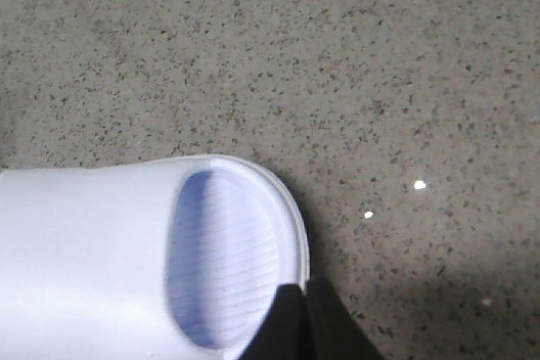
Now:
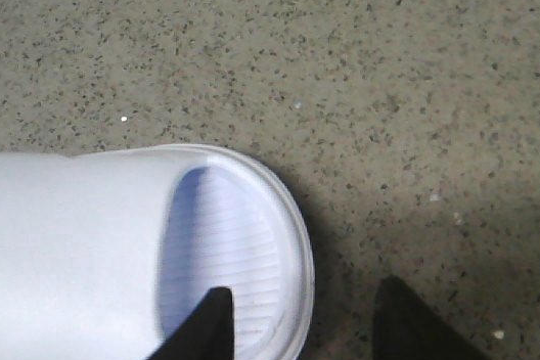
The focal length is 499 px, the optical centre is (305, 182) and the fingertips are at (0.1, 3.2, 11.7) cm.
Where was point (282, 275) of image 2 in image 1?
[281, 262]
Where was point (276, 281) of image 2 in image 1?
[276, 268]
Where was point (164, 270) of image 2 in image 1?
[173, 267]
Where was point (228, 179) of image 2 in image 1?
[231, 180]
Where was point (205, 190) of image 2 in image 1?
[210, 193]
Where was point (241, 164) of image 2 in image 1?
[243, 165]
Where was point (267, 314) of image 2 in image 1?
[267, 294]
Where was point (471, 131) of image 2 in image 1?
[450, 124]
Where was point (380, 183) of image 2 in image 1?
[370, 177]
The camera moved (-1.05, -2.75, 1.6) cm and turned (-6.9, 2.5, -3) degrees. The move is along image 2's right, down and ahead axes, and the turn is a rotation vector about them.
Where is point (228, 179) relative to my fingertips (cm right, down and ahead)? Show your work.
Match in image 1: (231, 180)
Lens distortion: small
Without the rotation = (231, 180) rotated by (6.9, -2.5, 3) degrees = (210, 115)
Shift in y = 115 - 179 = -64 px
Pixels from centre = 115 - 182 = -67 px
Depth = (focal length * move down - pixels from centre * move ahead) / shift = (499 * (-2.75) - (-67) * 1.6) / (-64) = (-1372.25 - (-107.2)) / (-64) = -1265.05 / (-64) = 19.8 cm
Right of the camera = (x - centre x) * depth / focal length = (228 - 305) * 19.8 / 499 = -3.1 cm
Down from the camera = (y - centre y) * depth / focal length = (179 - 182) * 19.8 / 499 = -0.1 cm
From the fingertips = (right, down, depth) - fingertips = (-3.1, -0.1, 19.8) - (0.1, 3.2, 11.7) = (-3.2, -3.3, 8.1) cm
Would the fingertips close on that exact spot? no
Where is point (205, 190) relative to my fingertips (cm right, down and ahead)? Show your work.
Match in image 1: (210, 193)
Lens distortion: small
Without the rotation = (210, 193) rotated by (6.9, -2.5, 3) degrees = (188, 127)
Shift in y = 127 - 190 = -63 px
Pixels from centre = 127 - 182 = -55 px
Depth = (focal length * move down - pixels from centre * move ahead) / shift = (499 * (-2.75) - (-55) * 1.6) / (-63) = (-1372.25 - (-88)) / (-63) = -1284.25 / (-63) = 20.4 cm
Right of the camera = (x - centre x) * depth / focal length = (205 - 305) * 20.4 / 499 = -4.1 cm
Down from the camera = (y - centre y) * depth / focal length = (190 - 182) * 20.4 / 499 = 0.3 cm
From the fingertips = (right, down, depth) - fingertips = (-4.1, 0.3, 20.4) - (0.1, 3.2, 11.7) = (-4.2, -2.9, 8.7) cm
Would the fingertips close on that exact spot? no
